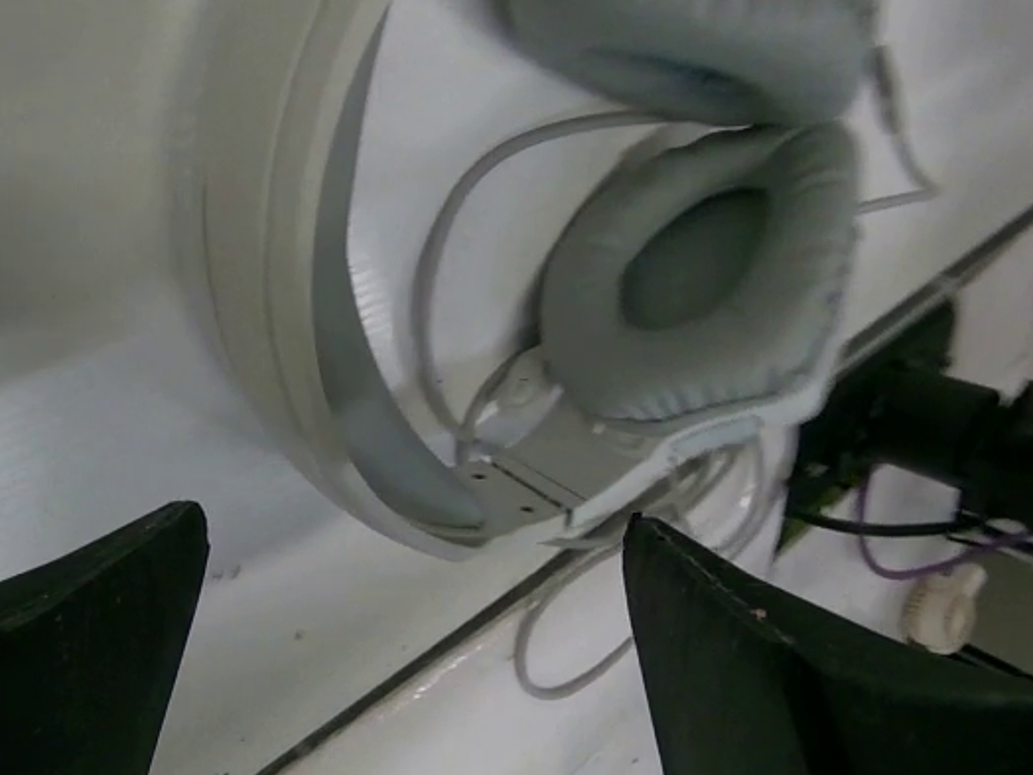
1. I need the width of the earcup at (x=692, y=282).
8.8 cm.
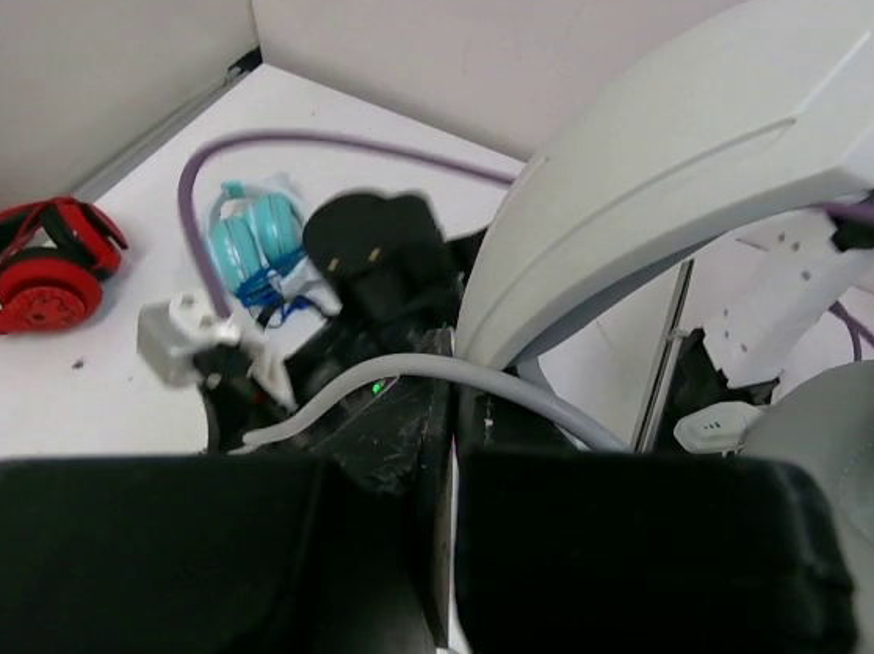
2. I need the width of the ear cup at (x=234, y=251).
4.9 cm.
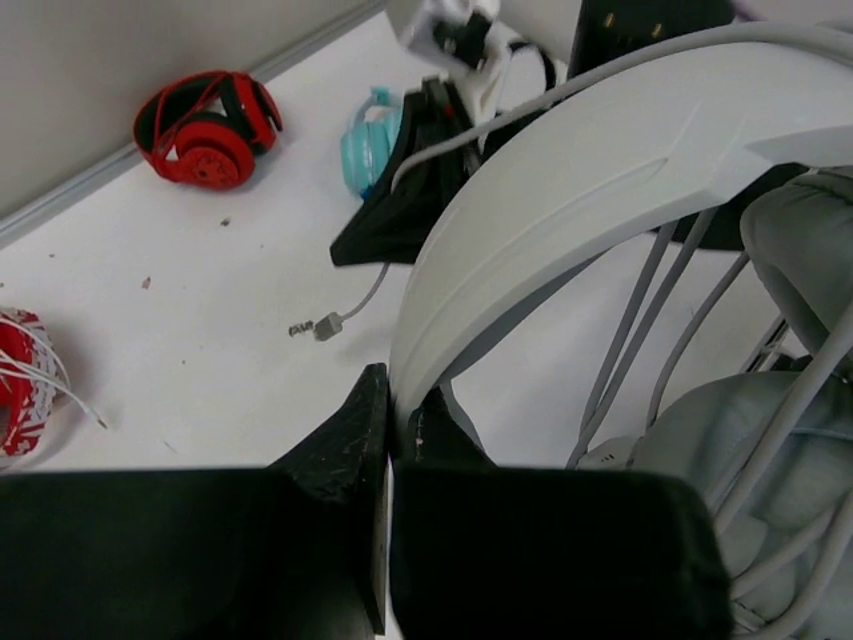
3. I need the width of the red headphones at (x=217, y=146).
15.7 cm.
